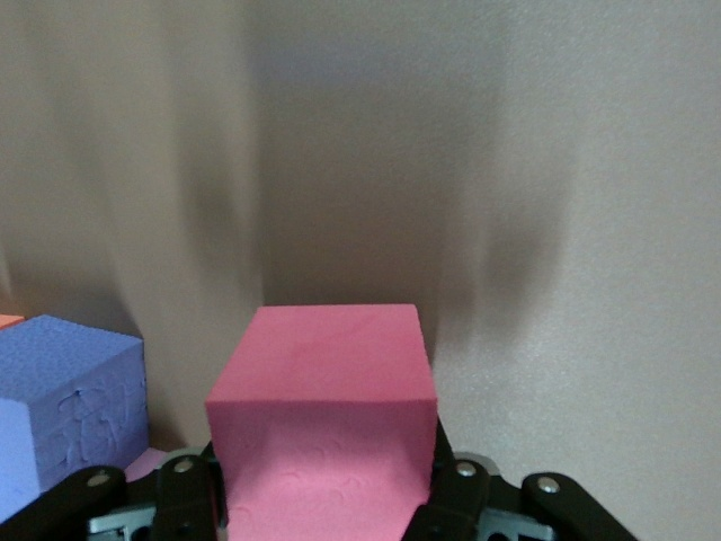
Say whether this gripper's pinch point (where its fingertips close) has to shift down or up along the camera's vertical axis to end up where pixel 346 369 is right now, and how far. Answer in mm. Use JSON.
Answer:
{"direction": "up", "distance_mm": 36}

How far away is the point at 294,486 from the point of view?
11.9cm

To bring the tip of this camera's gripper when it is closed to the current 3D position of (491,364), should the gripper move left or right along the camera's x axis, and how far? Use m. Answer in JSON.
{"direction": "right", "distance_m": 0.060}

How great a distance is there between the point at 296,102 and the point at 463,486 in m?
0.14

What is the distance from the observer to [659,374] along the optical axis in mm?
156

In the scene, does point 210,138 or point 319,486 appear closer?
point 319,486

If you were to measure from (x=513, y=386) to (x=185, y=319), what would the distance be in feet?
0.47

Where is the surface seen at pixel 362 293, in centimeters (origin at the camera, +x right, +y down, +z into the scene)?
(-0.1, 0.7, 17.3)

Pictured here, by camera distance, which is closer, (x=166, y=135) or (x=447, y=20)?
(x=447, y=20)

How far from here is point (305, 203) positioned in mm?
168

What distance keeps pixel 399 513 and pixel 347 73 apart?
5.58 inches

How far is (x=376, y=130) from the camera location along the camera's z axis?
6.12 inches

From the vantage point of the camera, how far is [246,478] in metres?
0.12

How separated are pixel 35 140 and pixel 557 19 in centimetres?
21.1

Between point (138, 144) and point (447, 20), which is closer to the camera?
point (447, 20)

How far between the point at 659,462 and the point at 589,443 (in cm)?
2.5

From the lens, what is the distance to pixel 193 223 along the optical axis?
0.18 m

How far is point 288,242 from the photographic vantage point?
174 millimetres

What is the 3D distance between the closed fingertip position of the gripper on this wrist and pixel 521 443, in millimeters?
75

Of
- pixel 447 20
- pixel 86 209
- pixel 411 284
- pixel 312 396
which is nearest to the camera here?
pixel 312 396

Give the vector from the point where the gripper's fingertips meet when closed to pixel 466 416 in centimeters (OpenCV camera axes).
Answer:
(5.2, -0.5, 1.3)

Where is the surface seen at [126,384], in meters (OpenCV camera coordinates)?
(-0.109, 0.050, 0.198)

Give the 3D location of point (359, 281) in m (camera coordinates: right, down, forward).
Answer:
(-0.002, 0.002, 0.172)

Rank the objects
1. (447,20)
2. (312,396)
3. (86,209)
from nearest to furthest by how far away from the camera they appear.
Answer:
(312,396) < (447,20) < (86,209)

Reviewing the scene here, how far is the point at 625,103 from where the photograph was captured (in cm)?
13.6

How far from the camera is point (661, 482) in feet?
0.54

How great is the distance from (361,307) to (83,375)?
0.12 m
